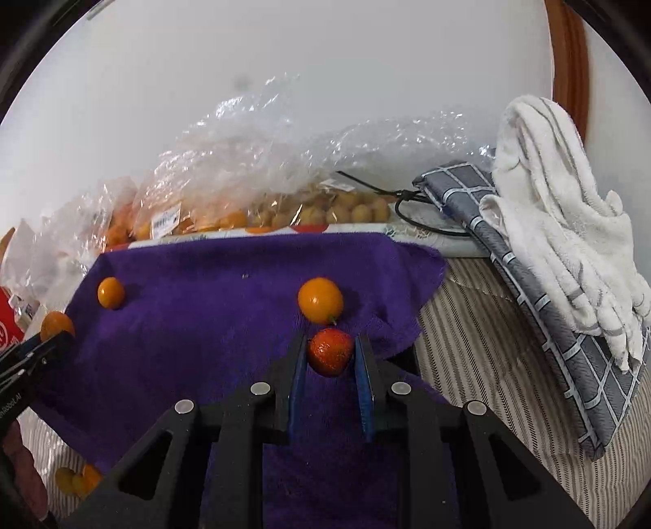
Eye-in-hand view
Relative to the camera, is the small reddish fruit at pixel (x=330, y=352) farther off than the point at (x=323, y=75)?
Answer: No.
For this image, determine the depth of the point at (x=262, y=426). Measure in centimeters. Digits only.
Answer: 6.5
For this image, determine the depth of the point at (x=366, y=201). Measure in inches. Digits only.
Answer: 10.6
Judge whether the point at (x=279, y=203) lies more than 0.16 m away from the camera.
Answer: Yes.
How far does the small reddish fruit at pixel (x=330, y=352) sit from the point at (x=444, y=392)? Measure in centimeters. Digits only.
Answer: 9.2
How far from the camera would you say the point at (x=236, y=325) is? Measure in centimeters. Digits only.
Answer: 17.9
